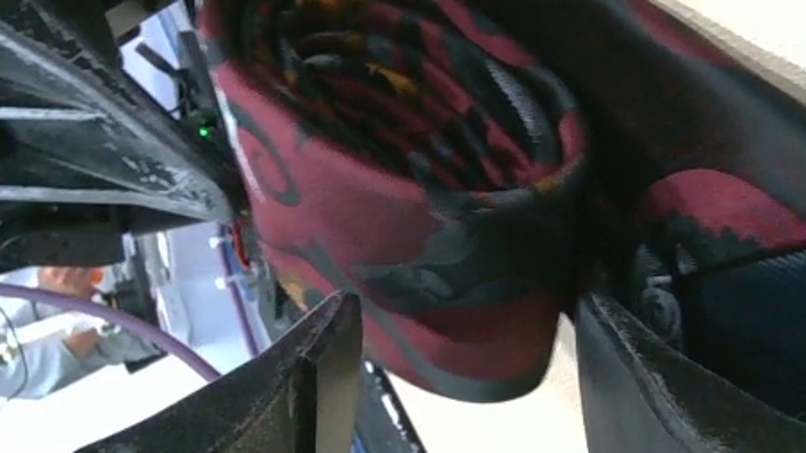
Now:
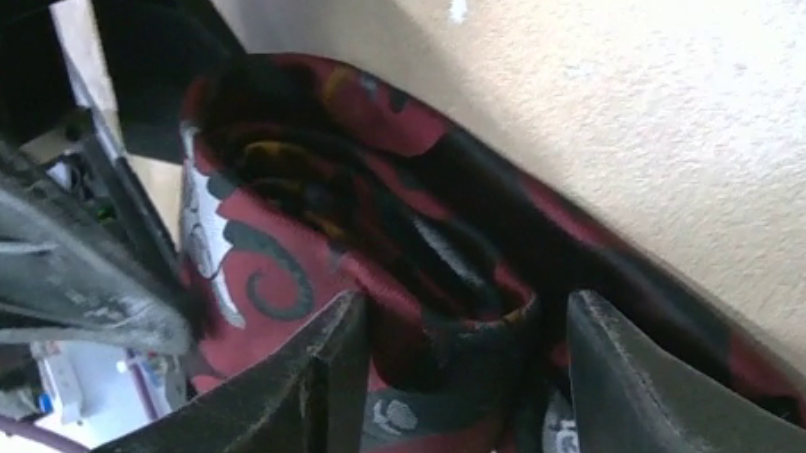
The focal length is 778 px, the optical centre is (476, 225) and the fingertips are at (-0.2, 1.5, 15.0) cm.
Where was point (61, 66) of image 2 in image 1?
out of view
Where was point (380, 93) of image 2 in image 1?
out of view
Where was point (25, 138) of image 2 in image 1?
[108, 5]
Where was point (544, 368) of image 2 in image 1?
[631, 214]
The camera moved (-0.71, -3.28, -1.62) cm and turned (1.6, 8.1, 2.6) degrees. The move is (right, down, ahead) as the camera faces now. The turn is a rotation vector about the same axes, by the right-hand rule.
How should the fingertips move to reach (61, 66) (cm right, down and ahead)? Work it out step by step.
In image 1: out of view, so can't triangulate
Estimated depth ≈ 23.0 cm
Right of the camera = (x - centre x) × depth / focal length = (61 - 476) × 23.0 / 778 = -12.3 cm
Down from the camera = (y - centre y) × depth / focal length = (66 - 225) × 23.0 / 778 = -4.7 cm
Offset = (right, down, depth) - fingertips = (-12.3, -4.7, 23.0) - (-0.2, 1.5, 15.0) = (-12.1, -6.2, 8.0) cm
If I closed now, would that point be between the fingertips? no
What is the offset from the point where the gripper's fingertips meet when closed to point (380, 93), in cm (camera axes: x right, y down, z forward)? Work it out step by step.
In image 1: out of view, so can't triangulate
Estimated depth ≈ 18.3 cm
Right of the camera = (x - centre x) × depth / focal length = (380 - 476) × 18.3 / 778 = -2.3 cm
Down from the camera = (y - centre y) × depth / focal length = (93 - 225) × 18.3 / 778 = -3.1 cm
Offset = (right, down, depth) - fingertips = (-2.3, -3.1, 18.3) - (-0.2, 1.5, 15.0) = (-2.1, -4.6, 3.3) cm
If I closed now, would that point be between the fingertips? no
